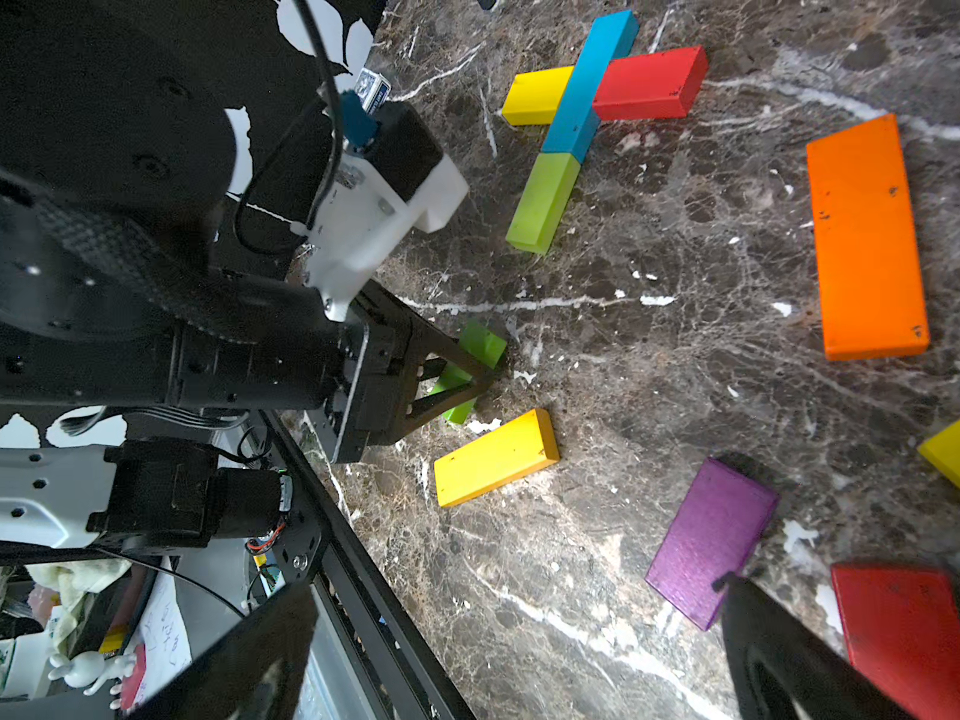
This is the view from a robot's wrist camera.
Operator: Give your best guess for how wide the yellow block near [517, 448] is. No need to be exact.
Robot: Somewhere near 30 millimetres.
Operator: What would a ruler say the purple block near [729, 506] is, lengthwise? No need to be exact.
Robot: I'd say 58 millimetres.
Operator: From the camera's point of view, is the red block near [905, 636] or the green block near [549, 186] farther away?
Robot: the green block
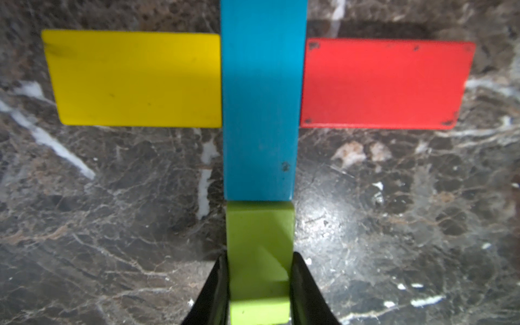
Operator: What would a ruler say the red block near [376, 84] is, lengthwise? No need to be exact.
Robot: I'd say 60 millimetres.
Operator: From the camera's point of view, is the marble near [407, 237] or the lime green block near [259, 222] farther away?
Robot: the marble
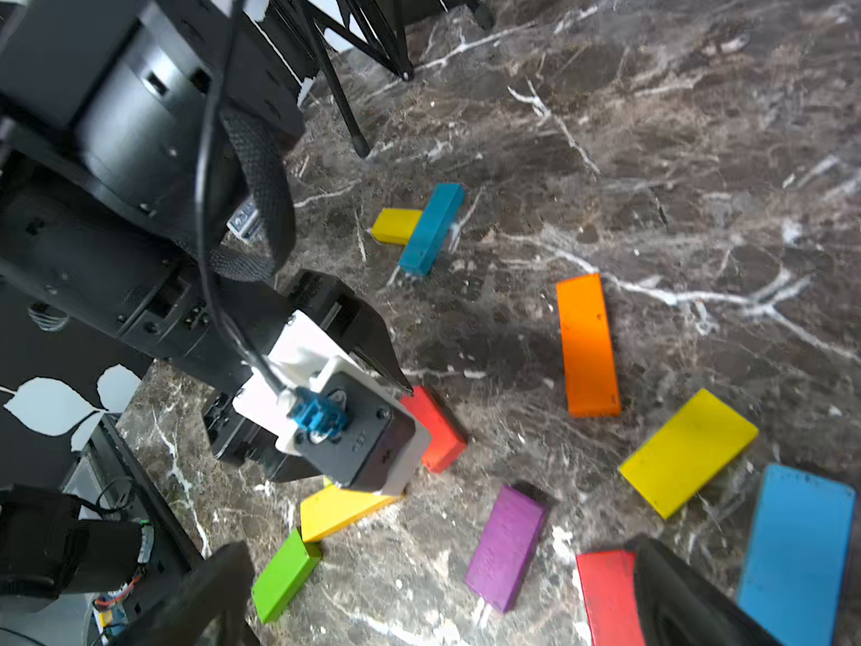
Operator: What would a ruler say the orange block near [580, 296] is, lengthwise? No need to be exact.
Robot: I'd say 90 millimetres.
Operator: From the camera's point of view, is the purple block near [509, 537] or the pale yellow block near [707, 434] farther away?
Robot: the purple block
